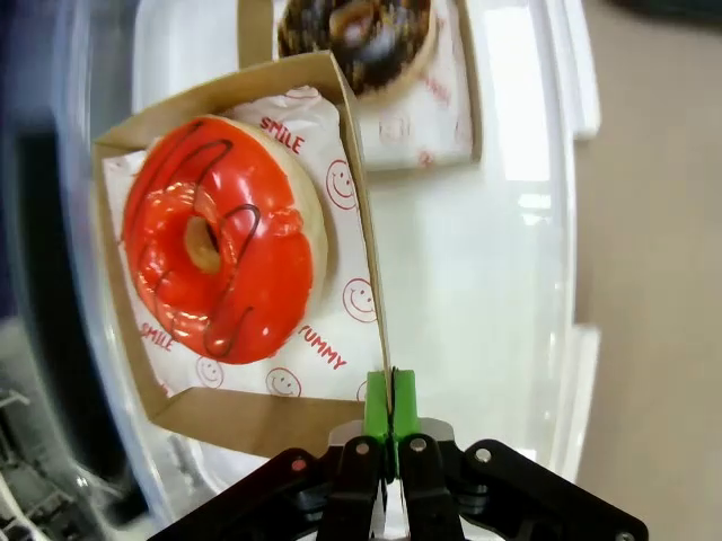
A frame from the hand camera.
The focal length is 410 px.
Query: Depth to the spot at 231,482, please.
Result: 33.0 centimeters.
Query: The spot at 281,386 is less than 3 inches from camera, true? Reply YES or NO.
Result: NO.
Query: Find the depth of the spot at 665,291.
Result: 19.6 centimeters.
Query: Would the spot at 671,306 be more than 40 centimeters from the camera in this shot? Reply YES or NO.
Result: NO.
